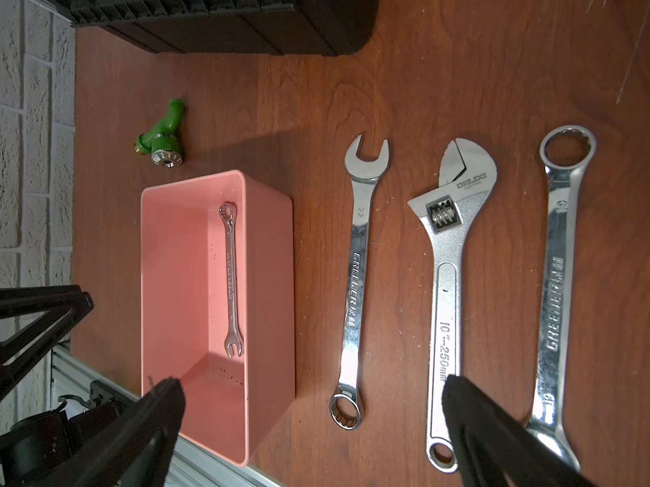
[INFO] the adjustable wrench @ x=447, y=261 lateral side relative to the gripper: Right.
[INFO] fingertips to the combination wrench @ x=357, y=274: 16 centimeters.
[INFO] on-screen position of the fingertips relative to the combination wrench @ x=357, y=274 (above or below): Below.
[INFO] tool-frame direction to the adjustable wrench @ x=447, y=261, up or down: Down.
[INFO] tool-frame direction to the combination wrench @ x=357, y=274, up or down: Down.
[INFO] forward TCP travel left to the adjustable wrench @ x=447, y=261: 12 centimeters.
